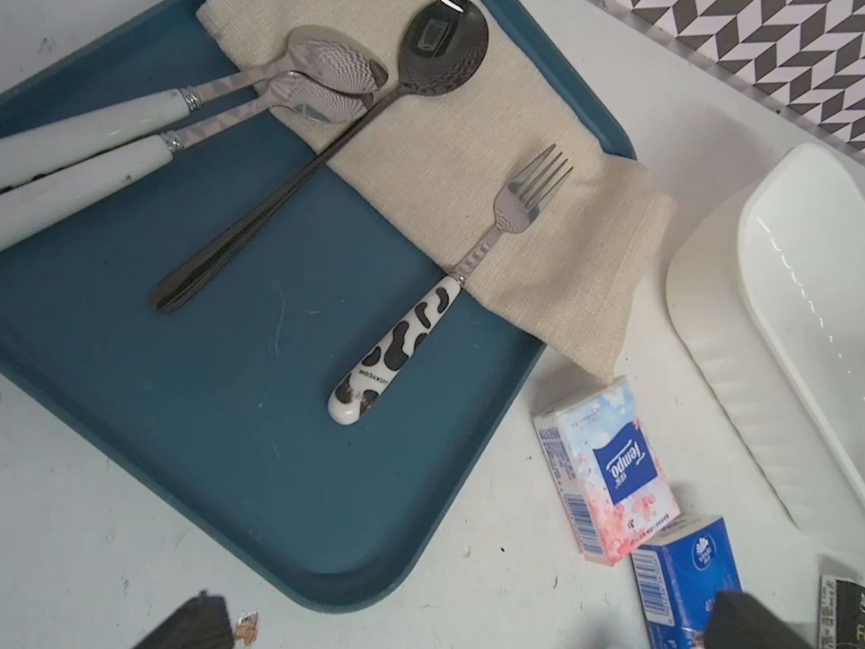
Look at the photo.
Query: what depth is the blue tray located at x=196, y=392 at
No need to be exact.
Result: ~21 cm.
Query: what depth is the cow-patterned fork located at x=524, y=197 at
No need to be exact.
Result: ~29 cm.
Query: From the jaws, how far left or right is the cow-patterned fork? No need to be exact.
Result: Right 5 cm.
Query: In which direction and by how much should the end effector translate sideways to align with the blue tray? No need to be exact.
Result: Left 10 cm.
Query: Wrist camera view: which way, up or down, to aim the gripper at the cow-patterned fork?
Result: Up.
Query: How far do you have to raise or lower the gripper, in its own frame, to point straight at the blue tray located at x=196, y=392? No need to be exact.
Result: Down 3 cm.
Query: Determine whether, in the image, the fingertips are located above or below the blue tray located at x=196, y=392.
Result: Below.
